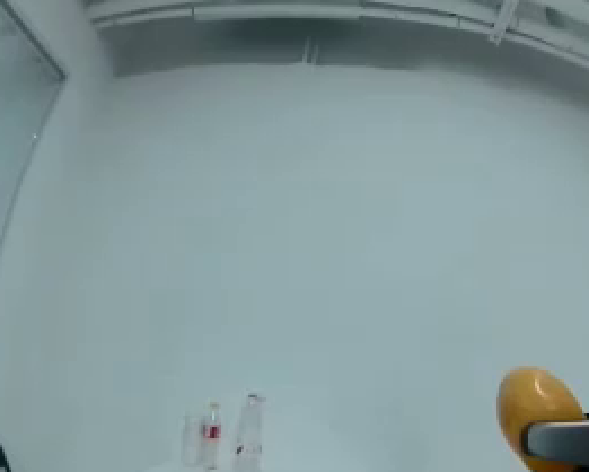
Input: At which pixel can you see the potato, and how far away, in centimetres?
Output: (531, 418), 19 cm
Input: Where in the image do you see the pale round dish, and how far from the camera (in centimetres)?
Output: I can't spot any pale round dish.
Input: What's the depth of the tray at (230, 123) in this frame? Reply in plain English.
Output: This photo doesn't show any tray.
